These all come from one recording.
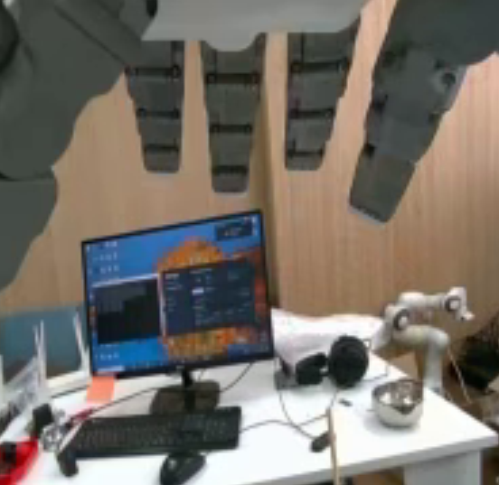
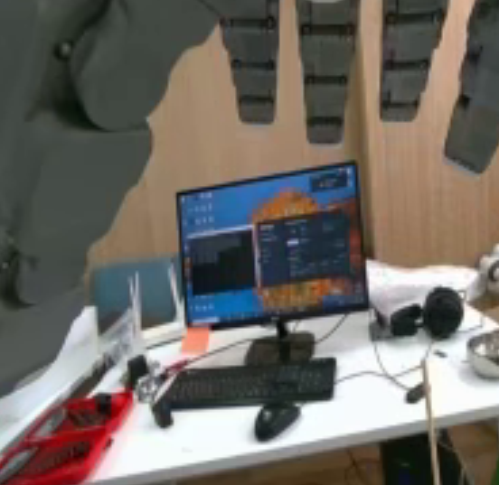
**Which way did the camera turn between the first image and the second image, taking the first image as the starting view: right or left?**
left

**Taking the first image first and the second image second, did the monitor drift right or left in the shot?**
right

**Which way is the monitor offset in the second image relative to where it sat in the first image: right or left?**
right

